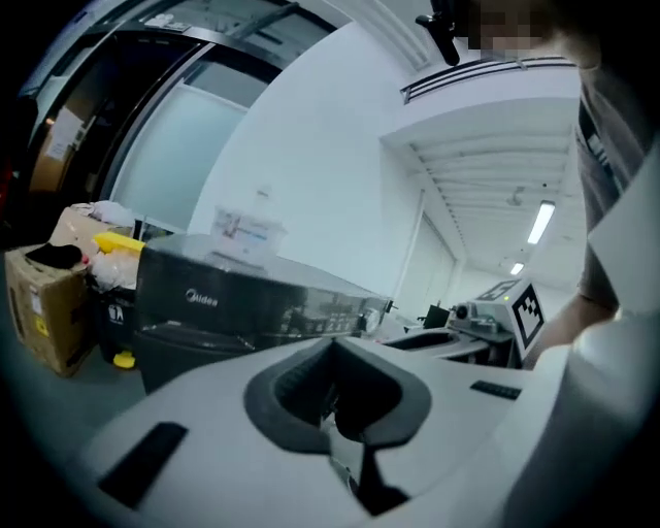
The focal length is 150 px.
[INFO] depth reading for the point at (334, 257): 1.39m
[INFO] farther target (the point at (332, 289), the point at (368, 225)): the point at (368, 225)
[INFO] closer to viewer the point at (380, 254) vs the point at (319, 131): the point at (319, 131)
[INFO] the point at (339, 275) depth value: 1.46m
